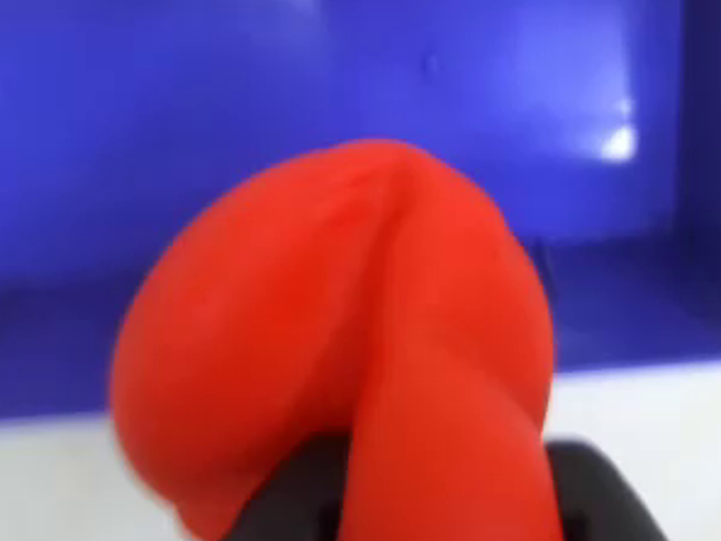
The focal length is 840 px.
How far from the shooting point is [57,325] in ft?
0.724

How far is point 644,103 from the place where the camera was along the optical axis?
227mm

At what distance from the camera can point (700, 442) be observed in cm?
25.4

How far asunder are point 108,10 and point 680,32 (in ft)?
0.498

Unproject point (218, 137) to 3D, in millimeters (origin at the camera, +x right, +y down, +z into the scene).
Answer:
(-38, -36, 226)

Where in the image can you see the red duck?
(361, 391)

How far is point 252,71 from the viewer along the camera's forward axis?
0.728 feet

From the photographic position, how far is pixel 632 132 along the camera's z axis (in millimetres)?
229

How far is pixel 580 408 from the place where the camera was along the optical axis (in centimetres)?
25.1

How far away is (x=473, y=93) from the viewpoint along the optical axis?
0.739ft

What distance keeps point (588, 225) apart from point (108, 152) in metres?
0.133

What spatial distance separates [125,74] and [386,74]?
0.069 meters

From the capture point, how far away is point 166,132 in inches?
8.85

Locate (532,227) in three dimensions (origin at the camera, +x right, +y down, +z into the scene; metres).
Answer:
(0.048, -0.012, 0.234)

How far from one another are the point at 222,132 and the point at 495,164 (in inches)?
2.95
